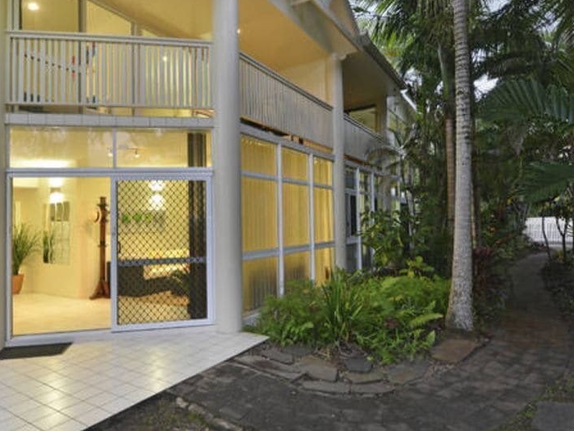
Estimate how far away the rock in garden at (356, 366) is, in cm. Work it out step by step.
Edges: (343, 363), (372, 365)
Physical size ≈ 33.7 cm
Size in the image = √((372 − 343)² + (365 − 363)²) = 29 px
Focal length ≈ 390 px
Depth = focal length × physical size / size in the image = 390 × 33.7 / 29 = 453.2 cm
